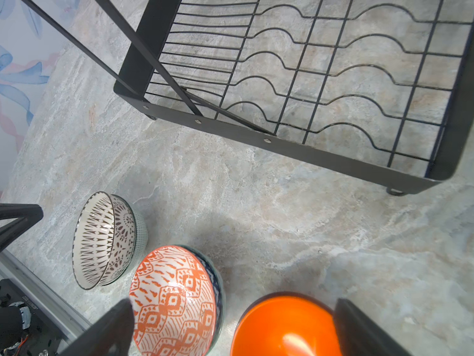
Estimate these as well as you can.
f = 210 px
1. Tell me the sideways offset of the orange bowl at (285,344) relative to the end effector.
That's 5.2cm right.
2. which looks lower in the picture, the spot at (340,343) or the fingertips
The spot at (340,343) is lower in the picture.
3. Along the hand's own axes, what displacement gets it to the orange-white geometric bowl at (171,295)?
You'd move 7.8cm left, 15.0cm down and 12.6cm forward.
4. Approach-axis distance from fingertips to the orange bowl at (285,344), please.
About 6.1cm.
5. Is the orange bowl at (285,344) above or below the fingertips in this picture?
The orange bowl at (285,344) appears below the fingertips in the picture.
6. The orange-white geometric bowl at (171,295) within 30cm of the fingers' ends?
yes
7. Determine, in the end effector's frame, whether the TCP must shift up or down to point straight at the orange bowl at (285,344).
You'd move down.
